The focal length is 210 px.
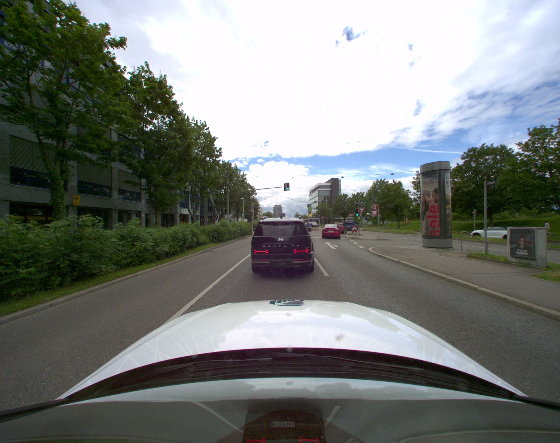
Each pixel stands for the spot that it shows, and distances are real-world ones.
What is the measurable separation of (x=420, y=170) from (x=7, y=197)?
23.5 metres

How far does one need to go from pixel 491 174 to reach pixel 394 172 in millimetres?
12382

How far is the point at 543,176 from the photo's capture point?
70.0 feet

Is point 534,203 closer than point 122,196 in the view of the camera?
No

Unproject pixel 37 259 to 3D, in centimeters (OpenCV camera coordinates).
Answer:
(-537, 85, 457)

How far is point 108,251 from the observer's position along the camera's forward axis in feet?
22.0

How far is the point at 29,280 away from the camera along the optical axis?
174 inches

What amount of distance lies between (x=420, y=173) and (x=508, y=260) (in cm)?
712

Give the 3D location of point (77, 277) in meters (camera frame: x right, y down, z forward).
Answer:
(-5.61, 1.54, 5.70)

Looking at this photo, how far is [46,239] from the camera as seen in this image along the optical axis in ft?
15.7

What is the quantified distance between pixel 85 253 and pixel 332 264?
7.37 meters

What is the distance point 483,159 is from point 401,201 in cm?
1282

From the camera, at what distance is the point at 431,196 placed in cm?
1188

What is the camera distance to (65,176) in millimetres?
11116

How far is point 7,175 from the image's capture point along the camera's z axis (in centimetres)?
1168

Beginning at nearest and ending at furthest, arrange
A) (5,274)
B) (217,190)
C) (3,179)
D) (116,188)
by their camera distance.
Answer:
(5,274) → (3,179) → (116,188) → (217,190)

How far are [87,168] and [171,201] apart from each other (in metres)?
6.34

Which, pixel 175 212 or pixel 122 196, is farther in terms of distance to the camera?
pixel 175 212

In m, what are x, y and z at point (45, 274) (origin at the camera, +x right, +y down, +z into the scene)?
(-5.42, 1.22, 4.76)

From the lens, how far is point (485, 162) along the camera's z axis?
3245 centimetres

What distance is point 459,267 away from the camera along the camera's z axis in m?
6.28

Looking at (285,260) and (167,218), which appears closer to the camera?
(285,260)

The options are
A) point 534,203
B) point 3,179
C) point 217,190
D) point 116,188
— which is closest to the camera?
point 3,179
